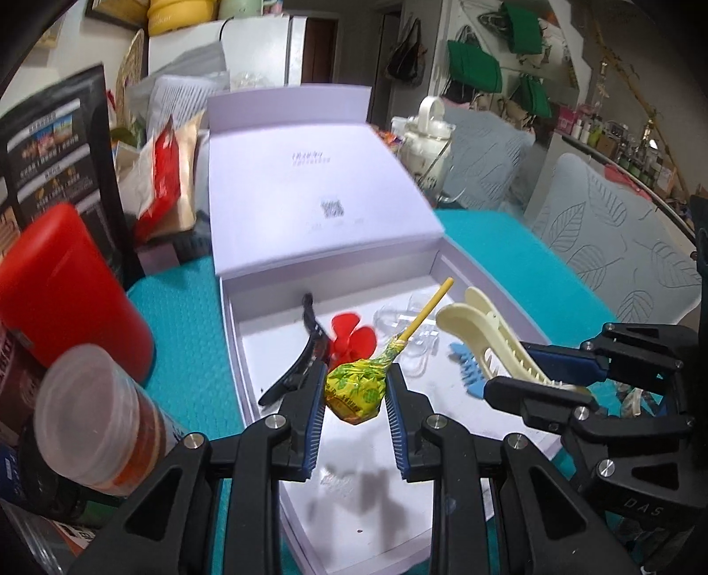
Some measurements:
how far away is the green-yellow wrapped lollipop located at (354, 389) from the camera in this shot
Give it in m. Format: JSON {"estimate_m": 0.100}
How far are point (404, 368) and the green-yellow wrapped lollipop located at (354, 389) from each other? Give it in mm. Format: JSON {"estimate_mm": 123}
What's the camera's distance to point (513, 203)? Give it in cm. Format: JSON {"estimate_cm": 158.5}
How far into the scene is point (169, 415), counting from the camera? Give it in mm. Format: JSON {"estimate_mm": 106}
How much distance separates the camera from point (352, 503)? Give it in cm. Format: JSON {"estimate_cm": 13.8}
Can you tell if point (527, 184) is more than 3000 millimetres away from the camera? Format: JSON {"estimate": false}
